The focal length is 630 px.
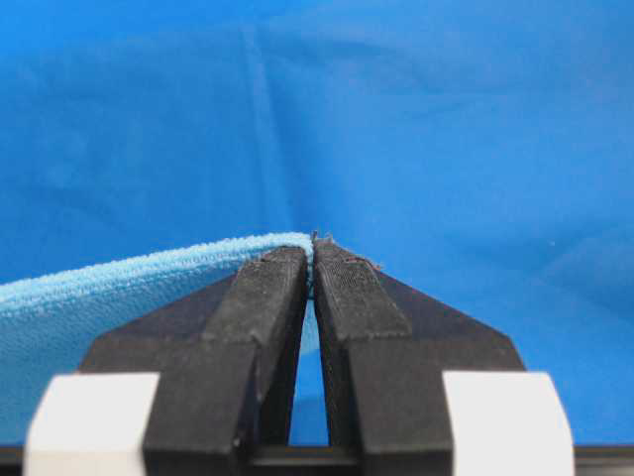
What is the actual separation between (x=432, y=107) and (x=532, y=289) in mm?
108

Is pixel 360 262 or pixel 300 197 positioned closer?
pixel 360 262

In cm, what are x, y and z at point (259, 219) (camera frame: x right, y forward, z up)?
(-2.3, 31.4, 0.7)

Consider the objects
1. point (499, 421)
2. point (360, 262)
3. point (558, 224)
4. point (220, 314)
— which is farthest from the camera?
point (558, 224)

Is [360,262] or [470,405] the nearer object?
[470,405]

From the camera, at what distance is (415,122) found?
33.1cm

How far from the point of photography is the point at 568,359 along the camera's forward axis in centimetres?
28.2

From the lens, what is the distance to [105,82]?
351 mm

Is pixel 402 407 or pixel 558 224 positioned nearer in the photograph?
pixel 402 407

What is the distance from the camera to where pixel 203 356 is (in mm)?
86

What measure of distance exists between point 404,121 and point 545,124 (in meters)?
0.073

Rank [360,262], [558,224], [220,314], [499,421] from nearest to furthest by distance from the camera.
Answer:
[499,421] → [220,314] → [360,262] → [558,224]

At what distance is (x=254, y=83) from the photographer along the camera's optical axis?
0.345 m

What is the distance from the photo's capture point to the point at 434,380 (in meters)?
0.079

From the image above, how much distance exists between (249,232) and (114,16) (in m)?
0.161

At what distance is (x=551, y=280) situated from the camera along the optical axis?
29.6cm

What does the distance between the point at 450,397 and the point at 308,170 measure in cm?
25.4

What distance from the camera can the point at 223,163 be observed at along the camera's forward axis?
32.7 cm

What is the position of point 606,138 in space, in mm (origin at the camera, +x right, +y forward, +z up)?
(156, 324, 49)

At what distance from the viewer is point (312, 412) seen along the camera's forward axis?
278 mm

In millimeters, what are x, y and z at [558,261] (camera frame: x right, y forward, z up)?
(120, 299, -13)

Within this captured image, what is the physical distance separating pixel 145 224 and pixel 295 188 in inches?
3.05
